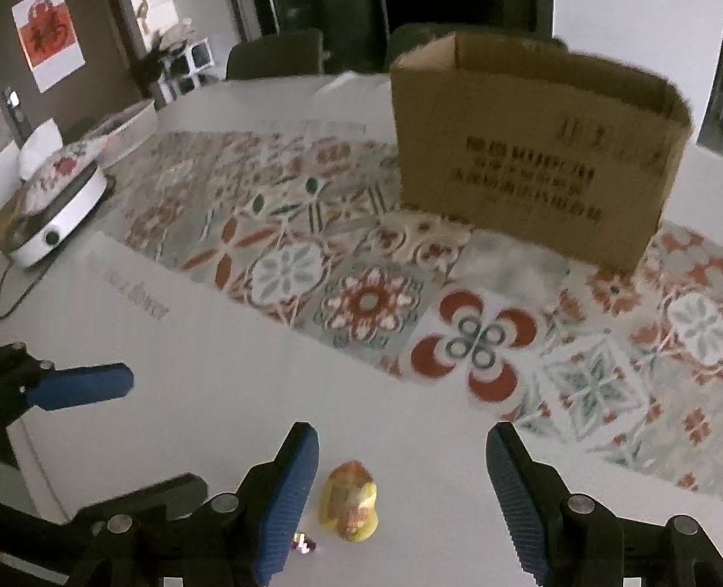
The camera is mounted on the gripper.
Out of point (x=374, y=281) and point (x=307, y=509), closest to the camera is point (x=307, y=509).
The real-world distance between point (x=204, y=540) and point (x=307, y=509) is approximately 160 millimetres.
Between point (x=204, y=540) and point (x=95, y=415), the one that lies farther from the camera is point (x=95, y=415).
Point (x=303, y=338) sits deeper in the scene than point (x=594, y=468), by 108 millimetres.
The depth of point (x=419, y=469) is 209 millimetres.
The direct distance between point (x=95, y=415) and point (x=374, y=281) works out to 289 millimetres.
